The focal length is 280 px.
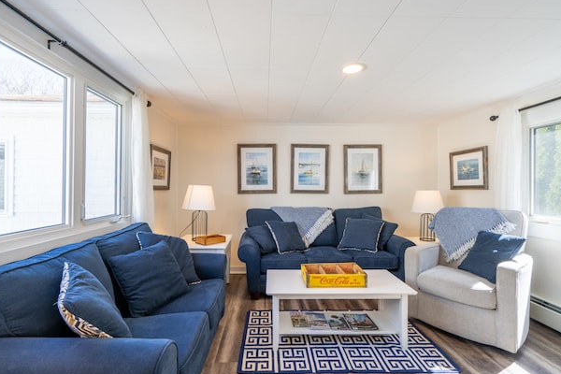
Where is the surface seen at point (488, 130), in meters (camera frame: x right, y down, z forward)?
(2.49, -0.68, 3.42)

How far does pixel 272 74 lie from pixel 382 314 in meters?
2.31

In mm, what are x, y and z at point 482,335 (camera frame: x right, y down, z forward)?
(1569, 1150, 2207)

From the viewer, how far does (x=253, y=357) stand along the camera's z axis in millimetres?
2047

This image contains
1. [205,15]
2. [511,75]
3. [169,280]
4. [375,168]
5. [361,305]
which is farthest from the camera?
[375,168]

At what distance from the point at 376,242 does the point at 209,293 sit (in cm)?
219

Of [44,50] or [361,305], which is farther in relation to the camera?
[361,305]

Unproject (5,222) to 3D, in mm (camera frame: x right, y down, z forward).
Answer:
(-1507, 197, 1514)

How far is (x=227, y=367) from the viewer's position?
6.36 ft

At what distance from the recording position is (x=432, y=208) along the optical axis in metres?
3.61

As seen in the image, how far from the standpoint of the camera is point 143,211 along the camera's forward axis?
2684 mm

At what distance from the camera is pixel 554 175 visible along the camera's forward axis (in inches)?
107

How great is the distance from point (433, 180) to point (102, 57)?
173 inches

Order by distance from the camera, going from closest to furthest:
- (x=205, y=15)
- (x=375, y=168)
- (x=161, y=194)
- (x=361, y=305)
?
(x=205, y=15)
(x=361, y=305)
(x=161, y=194)
(x=375, y=168)

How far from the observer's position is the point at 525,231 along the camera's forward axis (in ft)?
8.31

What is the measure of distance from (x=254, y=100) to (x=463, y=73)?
1.96m

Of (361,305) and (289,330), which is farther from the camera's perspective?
(361,305)

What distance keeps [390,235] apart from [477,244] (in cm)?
103

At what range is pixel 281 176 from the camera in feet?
13.8

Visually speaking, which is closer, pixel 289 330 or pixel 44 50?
pixel 44 50

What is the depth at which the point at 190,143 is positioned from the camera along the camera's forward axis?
13.7 ft

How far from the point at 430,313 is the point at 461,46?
216 cm

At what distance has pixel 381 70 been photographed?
2.35 meters
